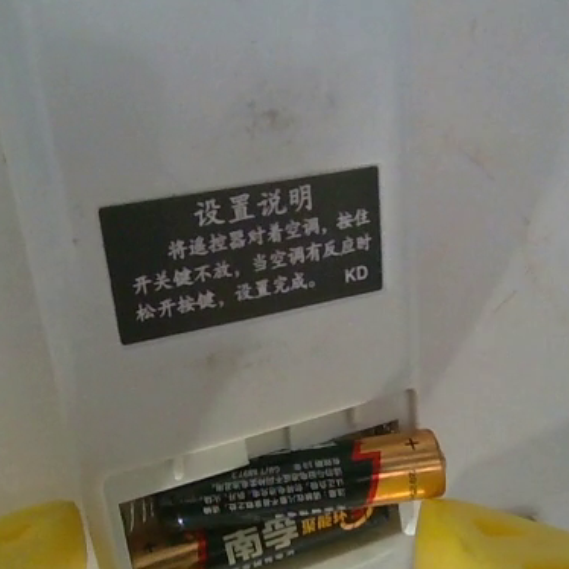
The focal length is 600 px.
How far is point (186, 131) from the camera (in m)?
0.07
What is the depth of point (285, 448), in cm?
8.7
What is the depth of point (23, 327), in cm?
8.7
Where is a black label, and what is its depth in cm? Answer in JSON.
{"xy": [203, 259], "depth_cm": 7.4}
